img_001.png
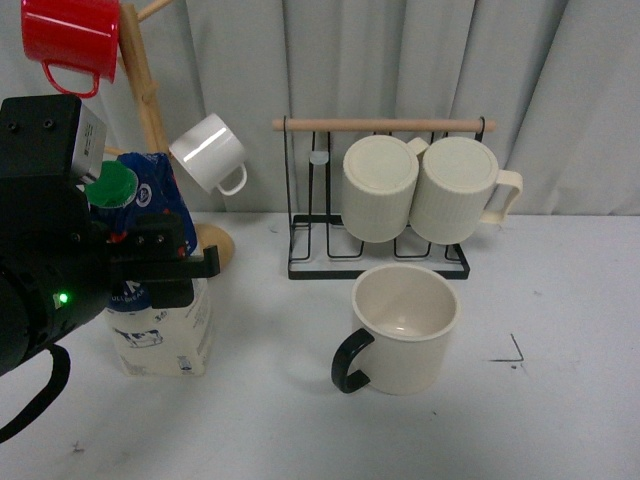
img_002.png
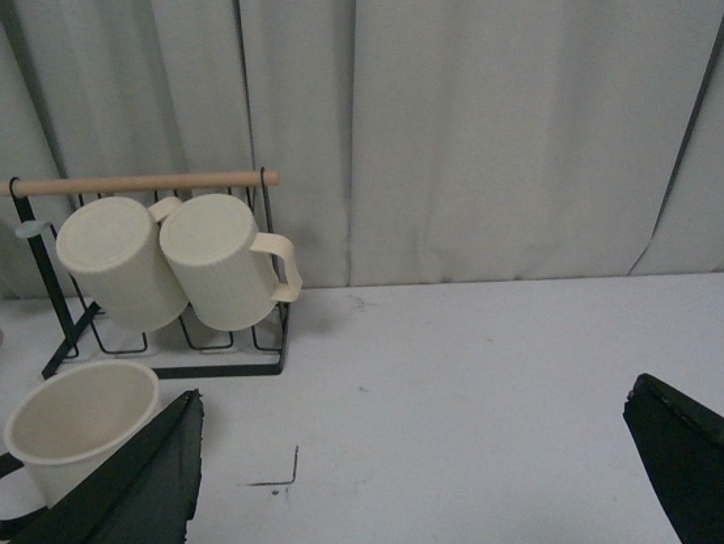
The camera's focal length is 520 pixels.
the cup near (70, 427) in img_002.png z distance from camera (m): 0.37
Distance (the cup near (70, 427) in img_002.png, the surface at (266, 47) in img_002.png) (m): 0.34
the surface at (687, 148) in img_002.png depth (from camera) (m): 0.52
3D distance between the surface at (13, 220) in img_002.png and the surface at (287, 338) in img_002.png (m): 0.32
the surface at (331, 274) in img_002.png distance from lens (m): 0.61
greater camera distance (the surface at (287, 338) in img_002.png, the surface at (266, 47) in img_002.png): surface at (287, 338) in img_002.png
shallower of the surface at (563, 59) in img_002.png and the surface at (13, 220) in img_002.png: surface at (563, 59) in img_002.png
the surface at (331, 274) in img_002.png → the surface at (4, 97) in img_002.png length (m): 0.36
